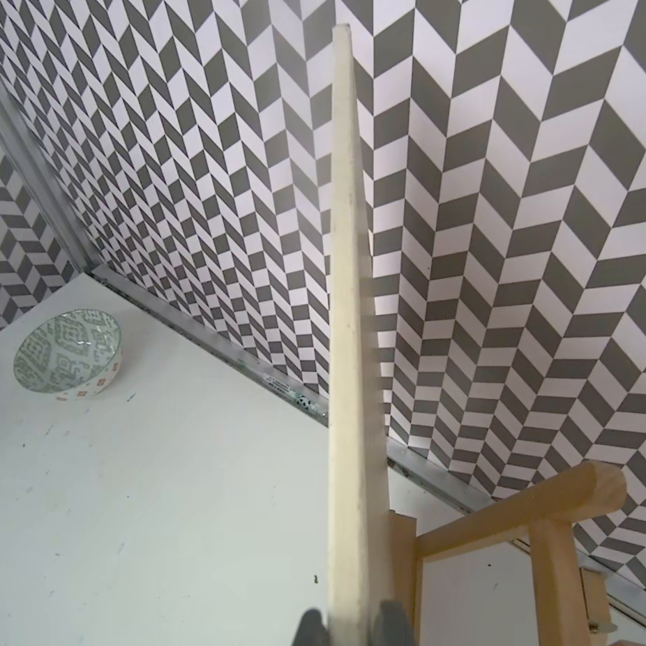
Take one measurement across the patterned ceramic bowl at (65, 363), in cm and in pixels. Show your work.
True size ≈ 13.0 cm
Edges: (17, 353), (120, 353)
Size in pixels = 120 - 17 = 103 px
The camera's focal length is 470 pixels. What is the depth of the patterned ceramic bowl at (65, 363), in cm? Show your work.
Distance = focal length · true size / size in pixels = 470 · 13.0 / 103 = 59.3 cm
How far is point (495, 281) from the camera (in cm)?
30.5
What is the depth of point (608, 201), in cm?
23.6
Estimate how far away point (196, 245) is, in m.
0.49
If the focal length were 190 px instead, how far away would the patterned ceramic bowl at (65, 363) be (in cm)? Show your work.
Distance = focal length · true size / size in pixels = 190 · 13.0 / 103 = 24.0 cm
